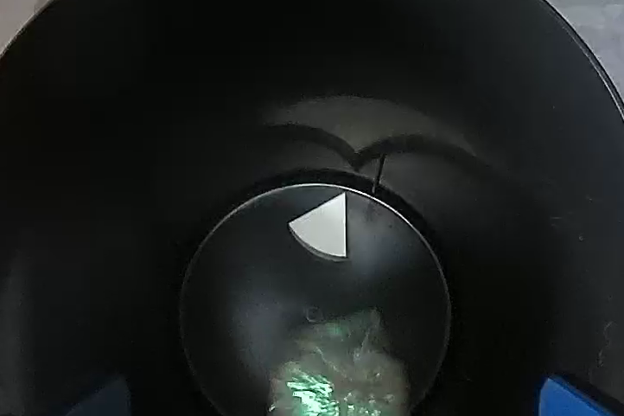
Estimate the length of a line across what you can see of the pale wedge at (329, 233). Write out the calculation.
Physical size ≈ 3.8 cm
Edge pixels: (315, 208), (343, 257)
Size in pixels = √((343 − 315)² + (257 − 208)²) = 56 px
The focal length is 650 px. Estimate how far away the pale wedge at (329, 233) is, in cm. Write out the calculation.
Depth = focal length × physical size / size in pixels = 650 × 3.8 / 56 = 44.1 cm
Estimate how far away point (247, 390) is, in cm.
41.2
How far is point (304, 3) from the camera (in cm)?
23.8
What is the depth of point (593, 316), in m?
0.20
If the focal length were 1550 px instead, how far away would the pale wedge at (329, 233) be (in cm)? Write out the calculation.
Depth = focal length × physical size / size in pixels = 1550 × 3.8 / 56 = 105.2 cm
